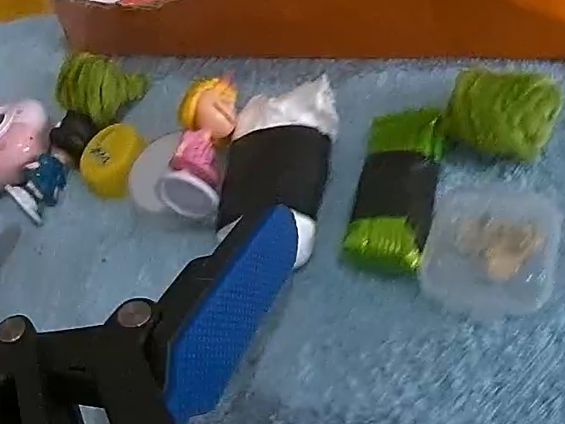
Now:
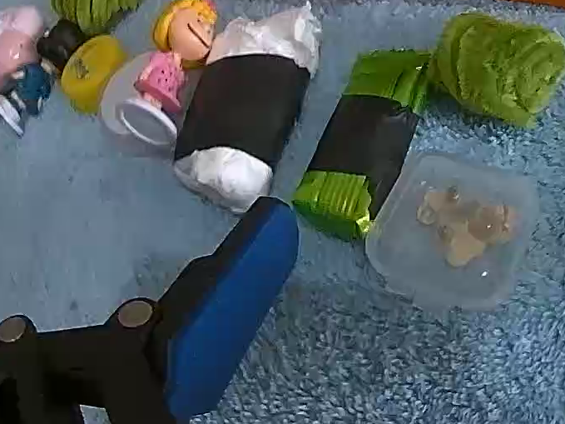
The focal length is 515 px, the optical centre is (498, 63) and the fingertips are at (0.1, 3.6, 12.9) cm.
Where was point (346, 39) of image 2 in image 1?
[357, 107]
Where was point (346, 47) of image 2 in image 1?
[359, 113]
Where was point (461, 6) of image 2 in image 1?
[455, 68]
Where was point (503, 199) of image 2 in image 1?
[528, 220]
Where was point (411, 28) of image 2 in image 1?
[414, 92]
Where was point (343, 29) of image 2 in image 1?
[351, 99]
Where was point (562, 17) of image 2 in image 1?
[545, 66]
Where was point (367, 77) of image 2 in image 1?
[386, 135]
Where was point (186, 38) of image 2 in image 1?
[213, 117]
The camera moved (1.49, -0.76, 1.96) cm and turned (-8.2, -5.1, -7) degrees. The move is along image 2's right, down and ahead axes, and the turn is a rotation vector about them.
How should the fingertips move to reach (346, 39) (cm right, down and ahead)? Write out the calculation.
In image 1: (357, 107)
Lens distortion: small
With the camera's turn undone = (357, 107) rotated by (8.2, 5.1, 7) degrees = (405, 19)
Parallax in x = 405 − 346 = 59 px
Pixels from centre = 405 − 498 = -93 px
Depth = (focal length × move right − pixels from centre × move ahead) / parallax = (515 × 1.49 − (-93) × 1.96) / 59 = (767.35 − (-182.28)) / 59 = 949.63 / 59 = 16.1 cm
Right of the camera ≈ -4.9 cm
Down from the camera ≈ -0.8 cm
Offset = (right, down, depth) − fingertips = (-4.9, -0.8, 16.1) − (0.1, 3.6, 12.9) = (-5.0, -4.4, 3.2) cm
Is that point where the fingertips would close? no
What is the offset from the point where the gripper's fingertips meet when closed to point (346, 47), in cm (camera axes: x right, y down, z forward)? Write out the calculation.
In image 1: (359, 113)
Lens distortion: small
With the camera's turn undone = (359, 113) rotated by (8.2, 5.1, 7) degrees = (407, 25)
Parallax in x = 407 − 346 = 61 px
Pixels from centre = 407 − 498 = -91 px
Depth = (focal length × move right − pixels from centre × move ahead) / parallax = (515 × 1.49 − (-91) × 1.96) / 61 = (767.35 − (-178.36)) / 61 = 945.71 / 61 = 15.5 cm
Right of the camera = (x − centre x) × depth / focal length = (346 − 498) × 15.5 / 515 = -4.6 cm
Down from the camera = (y − centre y) × depth / focal length = (47 − 63) × 15.5 / 515 = -0.5 cm
Offset = (right, down, depth) − fingertips = (-4.6, -0.5, 15.5) − (0.1, 3.6, 12.9) = (-4.7, -4.1, 2.6) cm
Is that point where the fingertips would close? no
